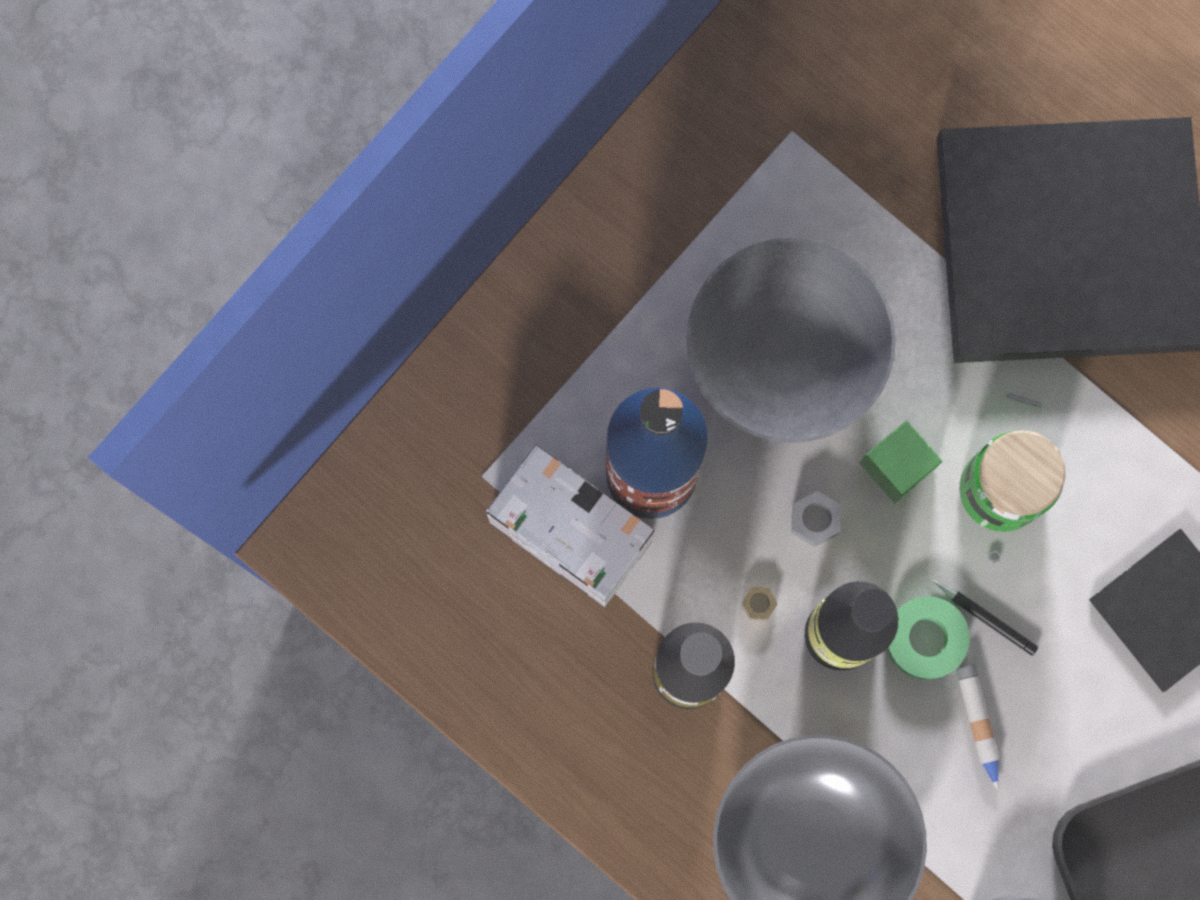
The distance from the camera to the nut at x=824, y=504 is six feet.
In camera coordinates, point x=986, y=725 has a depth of six feet.
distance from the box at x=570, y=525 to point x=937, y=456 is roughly one foot
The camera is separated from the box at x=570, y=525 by six feet.
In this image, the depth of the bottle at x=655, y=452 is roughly five feet.
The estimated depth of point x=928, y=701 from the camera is six feet.
